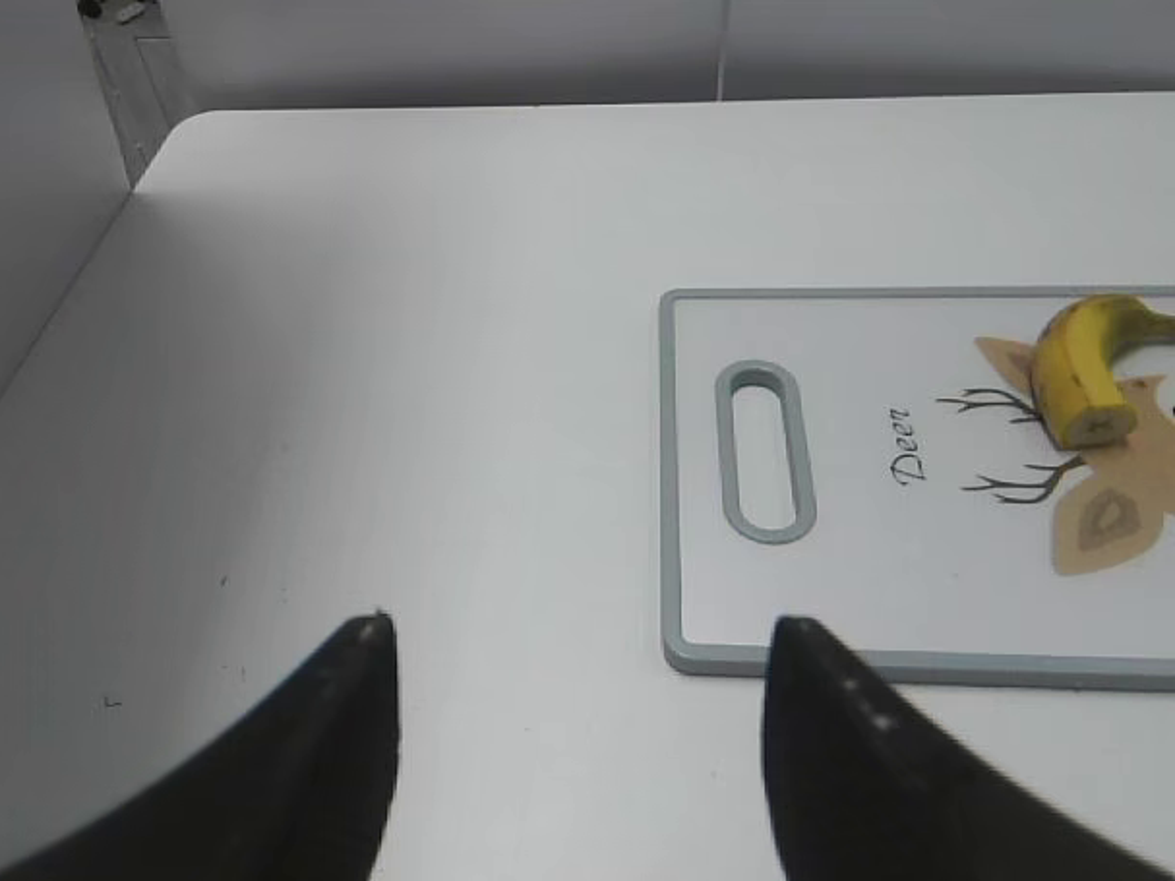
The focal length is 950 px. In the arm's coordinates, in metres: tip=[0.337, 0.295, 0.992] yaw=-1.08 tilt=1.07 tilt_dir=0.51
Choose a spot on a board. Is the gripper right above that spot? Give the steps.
Board: pixel (670, 486)
Going straight down, the gripper lands: below the picture
Gap right in the picture ≈ 0.041 m
Gap up in the picture ≈ 0.215 m
Picture right, in the arm's axes = (cos(yaw), sin(yaw)) = (cos(-1.08), sin(-1.08)) = (0.471, -0.882)
Picture up, in the arm's axes = (-sin(yaw), cos(yaw)) = (0.882, 0.471)
Move = gap right × picture right + gap up × picture up = 0.041 × (0.471, -0.882) + 0.215 × (0.882, 0.471) = (0.209, 0.065) m
New position = tip + move = (0.337, 0.295) + (0.209, 0.065) = (0.546, 0.360) m
Length of the move = √(0.209² + 0.065²) = 0.219 m
Lined up (within 0.02 m)? 0.219 ≥ 0.02, so no
